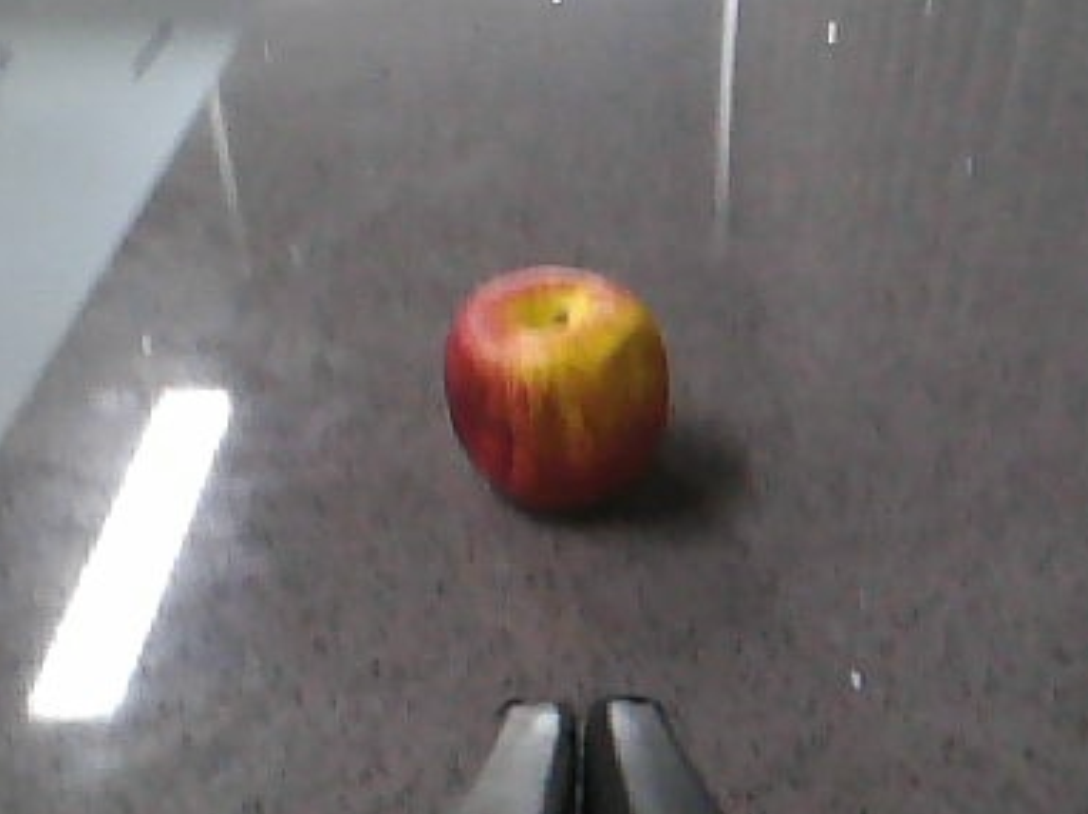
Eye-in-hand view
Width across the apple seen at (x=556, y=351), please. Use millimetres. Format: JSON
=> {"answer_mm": 72}
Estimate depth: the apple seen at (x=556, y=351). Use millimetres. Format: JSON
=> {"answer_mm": 429}
